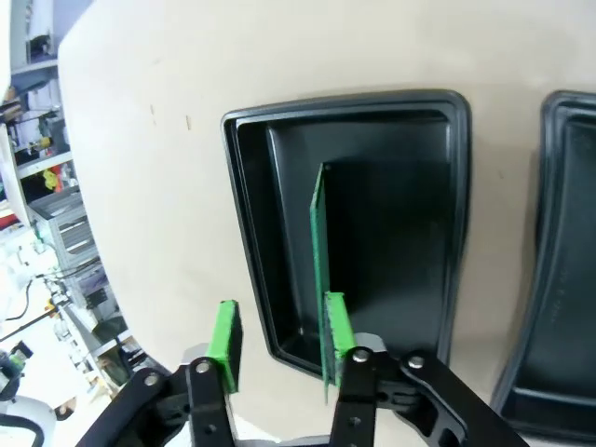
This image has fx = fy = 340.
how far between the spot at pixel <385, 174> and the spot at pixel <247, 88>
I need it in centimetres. Roughly 10.8 cm
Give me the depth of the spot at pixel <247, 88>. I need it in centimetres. Roughly 20.9 cm
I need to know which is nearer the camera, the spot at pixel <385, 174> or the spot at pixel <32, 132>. The spot at pixel <385, 174>
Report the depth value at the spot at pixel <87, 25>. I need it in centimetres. Roughly 31.3 cm
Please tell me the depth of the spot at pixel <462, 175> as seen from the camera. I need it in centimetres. Roughly 12.4 cm
